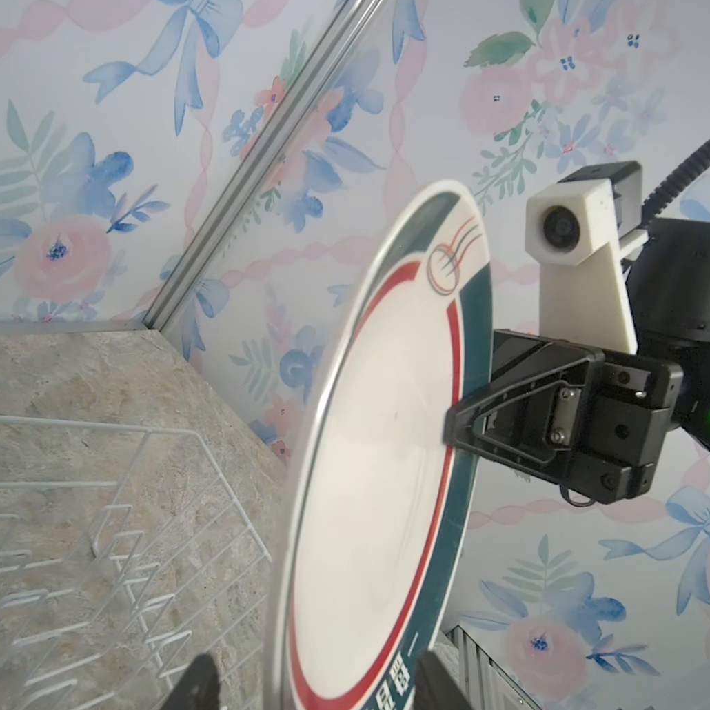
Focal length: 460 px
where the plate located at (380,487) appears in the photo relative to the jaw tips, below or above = above
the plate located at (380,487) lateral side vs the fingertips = right
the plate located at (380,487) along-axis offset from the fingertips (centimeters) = 7.5
